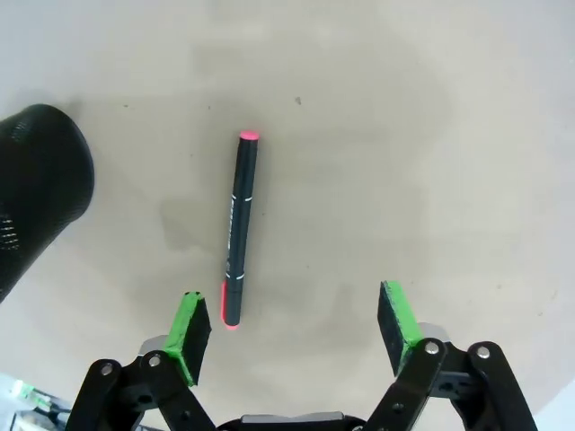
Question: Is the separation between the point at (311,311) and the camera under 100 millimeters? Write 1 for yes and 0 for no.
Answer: 0

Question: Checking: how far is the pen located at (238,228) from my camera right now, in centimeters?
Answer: 17.3

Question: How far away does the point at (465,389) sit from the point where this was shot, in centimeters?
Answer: 8.3

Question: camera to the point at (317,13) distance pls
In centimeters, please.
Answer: 12.5

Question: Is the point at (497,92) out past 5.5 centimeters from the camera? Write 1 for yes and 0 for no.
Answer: 1

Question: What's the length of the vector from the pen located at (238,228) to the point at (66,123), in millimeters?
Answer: 115

